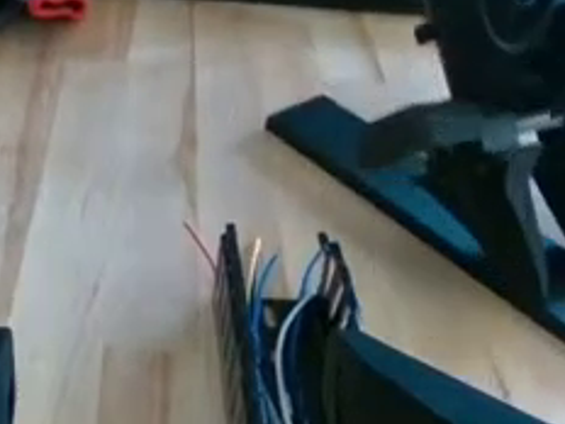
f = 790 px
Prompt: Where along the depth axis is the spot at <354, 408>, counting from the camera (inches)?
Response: 3.9 in

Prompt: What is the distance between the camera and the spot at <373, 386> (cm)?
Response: 9.3 cm

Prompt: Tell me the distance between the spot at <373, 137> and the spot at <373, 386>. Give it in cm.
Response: 29.6 cm

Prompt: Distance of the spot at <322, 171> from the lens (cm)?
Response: 47.5 cm

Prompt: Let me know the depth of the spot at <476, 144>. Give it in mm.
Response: 396 mm

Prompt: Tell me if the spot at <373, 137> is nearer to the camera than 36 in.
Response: yes

